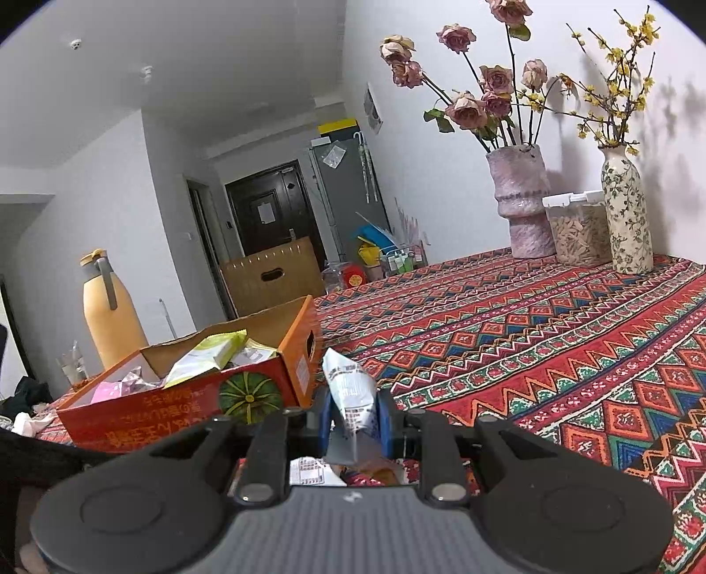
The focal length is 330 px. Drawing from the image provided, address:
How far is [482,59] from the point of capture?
65.5cm

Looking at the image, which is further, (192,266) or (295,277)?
(192,266)

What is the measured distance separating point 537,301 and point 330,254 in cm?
467.7

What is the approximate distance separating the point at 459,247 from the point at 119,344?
139.9cm

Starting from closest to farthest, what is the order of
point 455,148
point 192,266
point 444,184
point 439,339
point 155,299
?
point 439,339
point 455,148
point 444,184
point 155,299
point 192,266

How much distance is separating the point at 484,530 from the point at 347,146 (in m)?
3.337

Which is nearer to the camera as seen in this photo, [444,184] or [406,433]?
[406,433]

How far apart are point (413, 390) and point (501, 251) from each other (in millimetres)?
617

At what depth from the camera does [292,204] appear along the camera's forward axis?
471.7cm

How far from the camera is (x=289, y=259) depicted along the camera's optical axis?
1.333 metres

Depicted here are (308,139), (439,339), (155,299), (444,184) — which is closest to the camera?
(439,339)

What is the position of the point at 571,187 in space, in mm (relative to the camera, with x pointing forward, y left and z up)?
(567, -477, 290)

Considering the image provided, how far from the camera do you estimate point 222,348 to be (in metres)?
0.308

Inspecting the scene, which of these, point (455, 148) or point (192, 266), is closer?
point (455, 148)

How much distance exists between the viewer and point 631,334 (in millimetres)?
229

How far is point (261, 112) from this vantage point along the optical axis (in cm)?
349.7

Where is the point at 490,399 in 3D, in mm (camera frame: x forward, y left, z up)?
(231, -103, -62)

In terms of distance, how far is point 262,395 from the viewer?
0.846 ft

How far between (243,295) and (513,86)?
1.161m

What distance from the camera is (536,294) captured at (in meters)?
0.411

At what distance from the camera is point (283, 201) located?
184.58 inches

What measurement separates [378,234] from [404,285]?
83.48 inches

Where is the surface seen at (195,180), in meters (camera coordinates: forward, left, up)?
(3.466, 1.969, 1.706)
